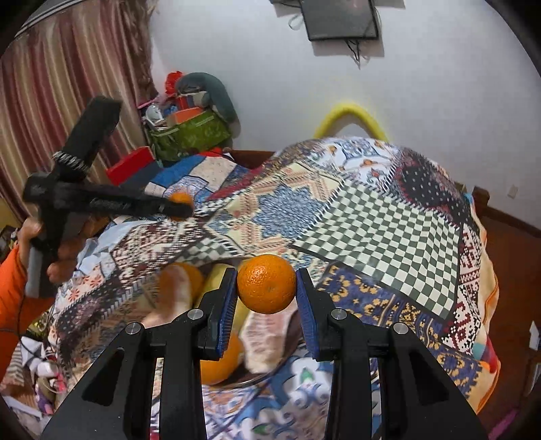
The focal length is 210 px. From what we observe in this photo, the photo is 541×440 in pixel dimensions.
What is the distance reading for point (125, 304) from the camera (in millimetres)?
270

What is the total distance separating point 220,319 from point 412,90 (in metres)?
1.29

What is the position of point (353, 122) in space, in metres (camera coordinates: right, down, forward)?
(0.536, -0.616, 1.070)

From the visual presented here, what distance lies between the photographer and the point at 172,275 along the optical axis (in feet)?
0.76

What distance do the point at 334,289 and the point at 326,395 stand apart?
131 mm

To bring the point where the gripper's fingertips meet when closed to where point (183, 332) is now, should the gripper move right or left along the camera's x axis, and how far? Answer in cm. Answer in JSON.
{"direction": "left", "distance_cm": 3.1}

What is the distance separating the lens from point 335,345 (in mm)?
65

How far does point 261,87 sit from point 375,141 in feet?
3.67

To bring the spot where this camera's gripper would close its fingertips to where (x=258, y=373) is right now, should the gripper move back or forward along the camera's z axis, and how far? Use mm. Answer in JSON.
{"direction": "forward", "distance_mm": 38}

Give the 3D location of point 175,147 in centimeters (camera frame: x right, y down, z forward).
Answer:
(-68.8, -59.5, 144.7)

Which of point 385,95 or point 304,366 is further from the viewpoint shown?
point 385,95

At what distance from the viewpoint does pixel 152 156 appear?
3.307 ft

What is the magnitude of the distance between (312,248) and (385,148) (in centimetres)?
33.4

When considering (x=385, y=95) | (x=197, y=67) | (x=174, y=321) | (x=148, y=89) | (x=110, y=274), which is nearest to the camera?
(x=174, y=321)

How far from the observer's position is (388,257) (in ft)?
0.83

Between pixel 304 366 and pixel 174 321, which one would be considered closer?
pixel 174 321

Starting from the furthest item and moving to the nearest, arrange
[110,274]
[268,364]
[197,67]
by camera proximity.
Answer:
[197,67]
[110,274]
[268,364]

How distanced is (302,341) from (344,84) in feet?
4.16

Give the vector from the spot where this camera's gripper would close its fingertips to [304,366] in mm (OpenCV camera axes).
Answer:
(40, 109, 49)

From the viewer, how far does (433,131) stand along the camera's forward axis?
0.81 m

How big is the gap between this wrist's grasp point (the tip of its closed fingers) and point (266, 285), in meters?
0.03

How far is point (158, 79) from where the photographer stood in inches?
58.70

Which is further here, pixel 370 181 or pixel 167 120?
pixel 167 120

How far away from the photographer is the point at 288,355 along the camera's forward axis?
18.3cm

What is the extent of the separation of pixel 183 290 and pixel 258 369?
4.75 inches

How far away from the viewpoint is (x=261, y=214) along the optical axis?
0.40 m

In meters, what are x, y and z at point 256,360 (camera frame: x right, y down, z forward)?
(-0.007, 0.130, 0.170)
